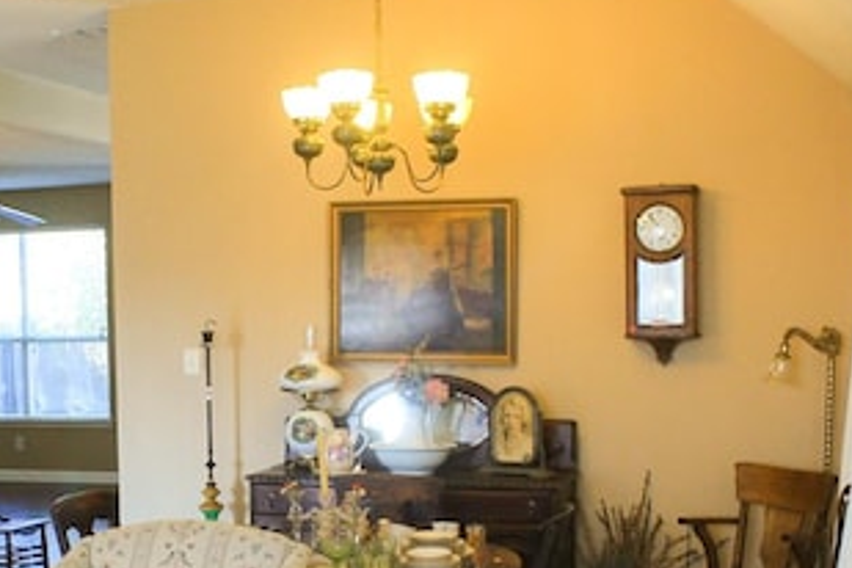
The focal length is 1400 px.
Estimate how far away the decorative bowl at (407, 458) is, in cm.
571.9
